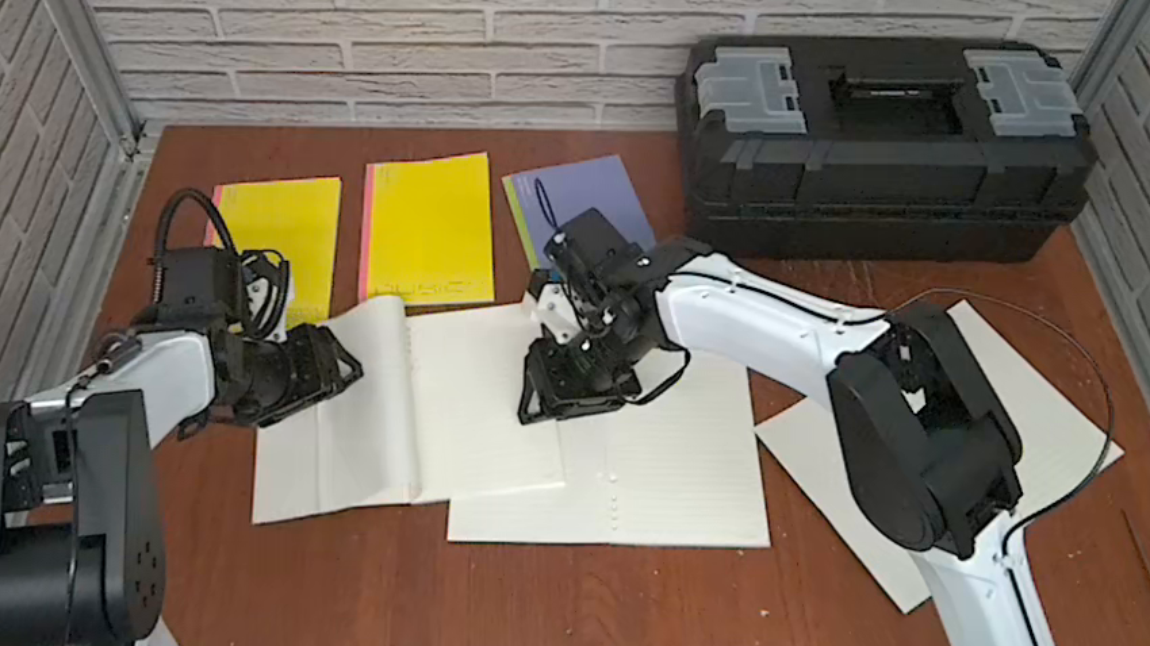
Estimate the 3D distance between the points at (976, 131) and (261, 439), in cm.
77.5
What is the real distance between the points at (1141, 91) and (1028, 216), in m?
0.24
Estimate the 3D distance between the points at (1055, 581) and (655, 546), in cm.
36.2
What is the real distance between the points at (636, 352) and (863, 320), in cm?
25.3
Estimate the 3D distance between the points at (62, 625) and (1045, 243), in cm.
101.7
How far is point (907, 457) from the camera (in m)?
0.57
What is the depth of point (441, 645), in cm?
84.6
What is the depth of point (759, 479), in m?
0.94
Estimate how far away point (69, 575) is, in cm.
47.7
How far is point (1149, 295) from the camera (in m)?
1.10
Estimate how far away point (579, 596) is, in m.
0.88
